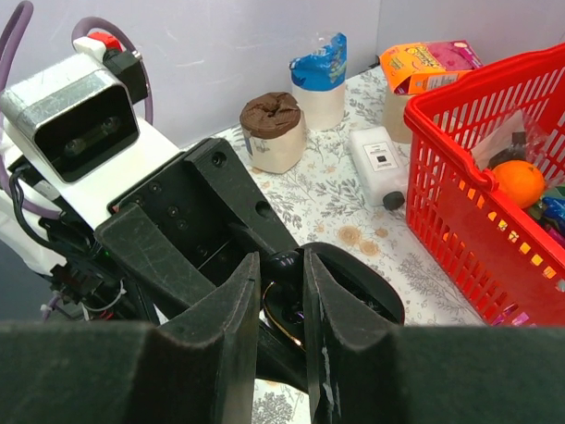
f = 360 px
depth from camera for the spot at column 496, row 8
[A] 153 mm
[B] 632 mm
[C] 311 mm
B
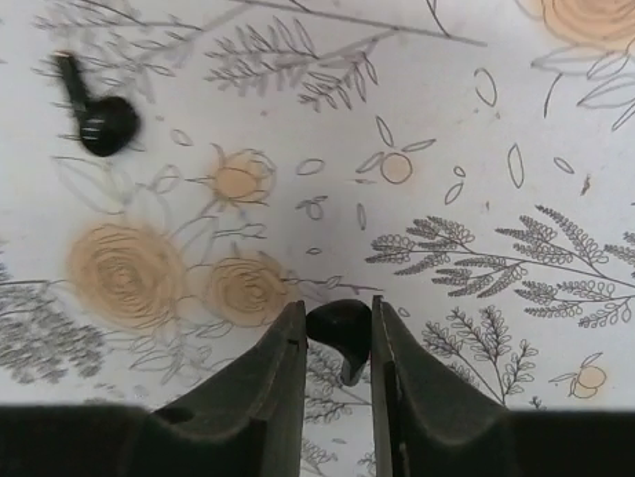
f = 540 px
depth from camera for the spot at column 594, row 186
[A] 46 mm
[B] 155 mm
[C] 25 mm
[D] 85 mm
B
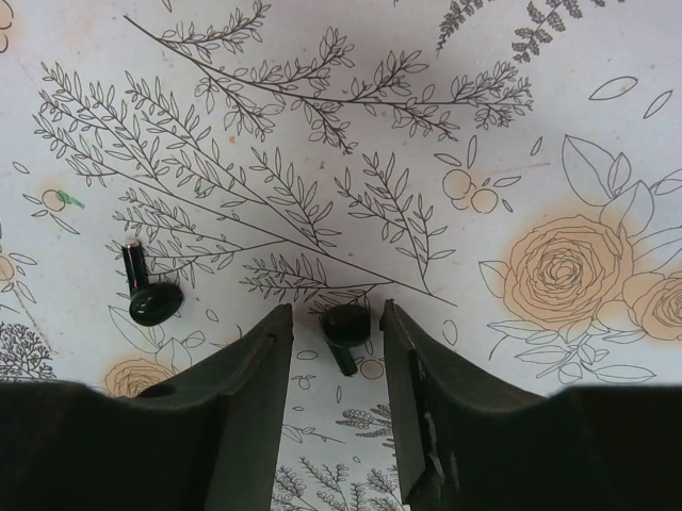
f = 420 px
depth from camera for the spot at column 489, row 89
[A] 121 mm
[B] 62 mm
A
